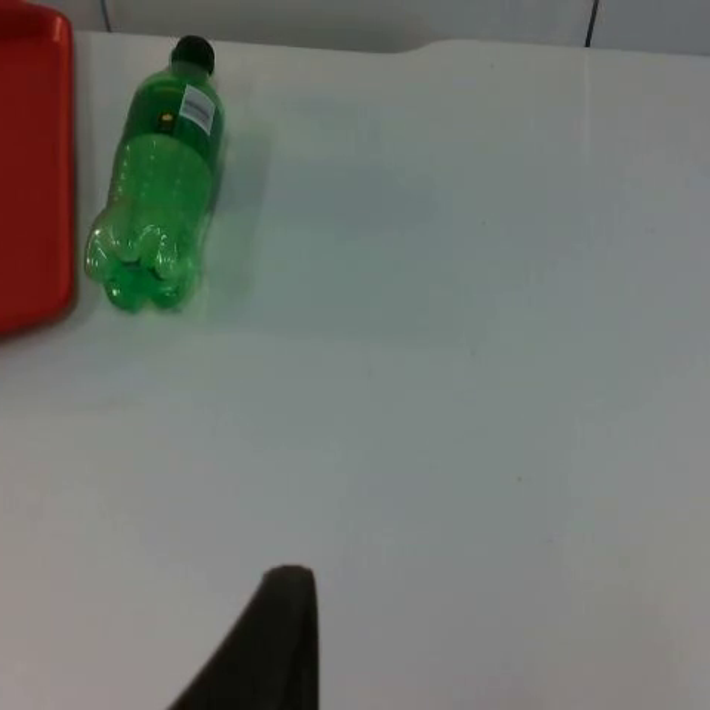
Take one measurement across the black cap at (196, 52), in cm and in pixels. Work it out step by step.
True size ≈ 2.6 cm
Edge pixels: (176, 46), (213, 58)
Size in pixels = √((213 - 176)² + (58 - 46)²) = 39 px
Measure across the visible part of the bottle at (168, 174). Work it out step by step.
True size ≈ 6.0 cm
Edge pixels: (113, 163), (215, 185)
Size in pixels = √((215 - 113)² + (185 - 163)²) = 104 px
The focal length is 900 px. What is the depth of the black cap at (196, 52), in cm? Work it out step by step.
Distance from the camera = focal length · true size / size in pixels = 900 · 2.6 / 39 = 60.0 cm
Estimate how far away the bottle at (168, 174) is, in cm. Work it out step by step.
Distance from the camera = focal length · true size / size in pixels = 900 · 6.0 / 104 = 51.9 cm
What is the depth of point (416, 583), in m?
0.41
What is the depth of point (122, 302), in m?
0.51
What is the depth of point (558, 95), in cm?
66.0
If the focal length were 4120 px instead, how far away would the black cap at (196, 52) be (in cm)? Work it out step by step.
Distance from the camera = focal length · true size / size in pixels = 4120 · 2.6 / 39 = 274.7 cm
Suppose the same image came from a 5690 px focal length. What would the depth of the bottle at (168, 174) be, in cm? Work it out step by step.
Distance from the camera = focal length · true size / size in pixels = 5690 · 6.0 / 104 = 328.3 cm
